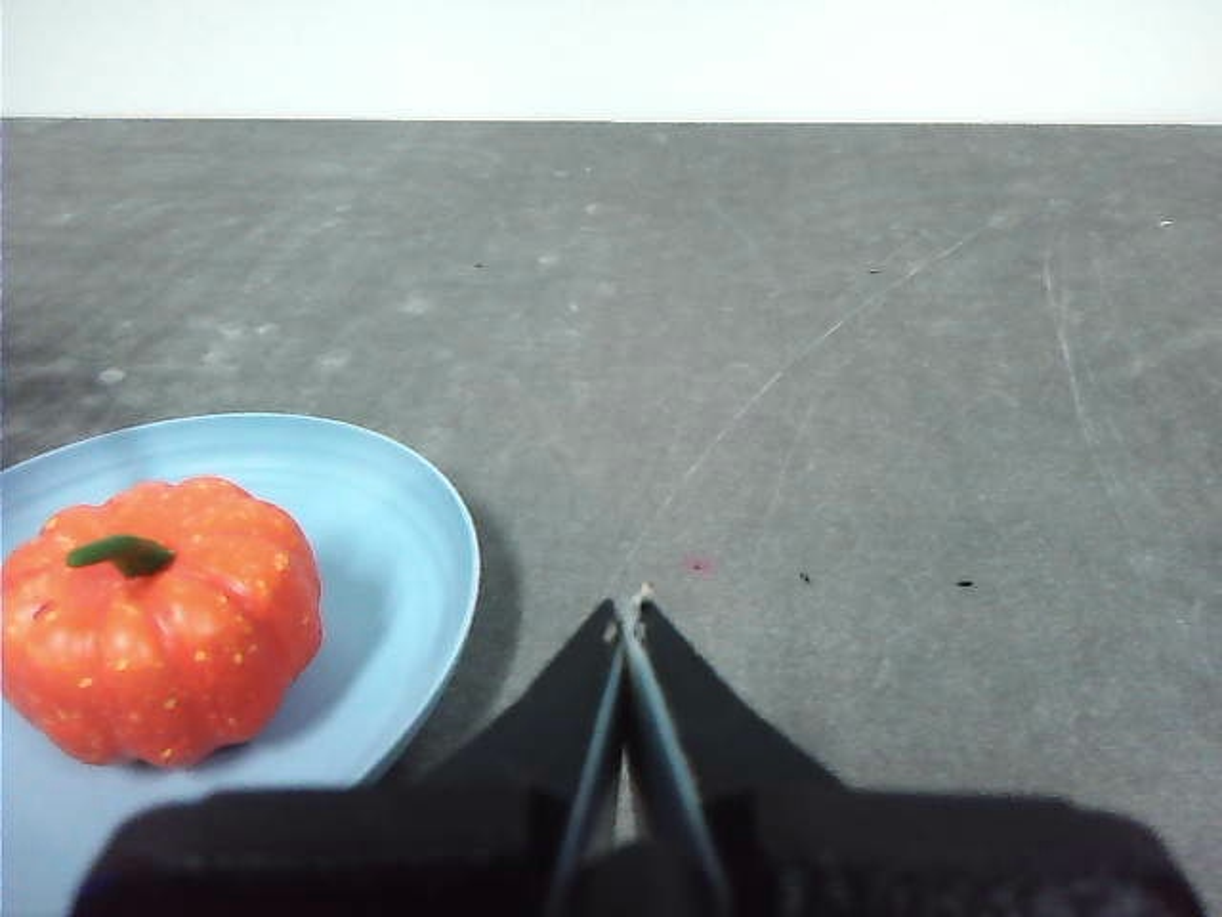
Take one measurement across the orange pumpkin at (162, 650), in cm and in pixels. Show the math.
True size: about 7.6 cm
Opposite edges: (162, 482), (162, 765)
Size in pixels = 765 - 482 = 283 px
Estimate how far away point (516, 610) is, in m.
0.28
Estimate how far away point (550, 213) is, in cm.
55.7
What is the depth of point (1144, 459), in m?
0.34
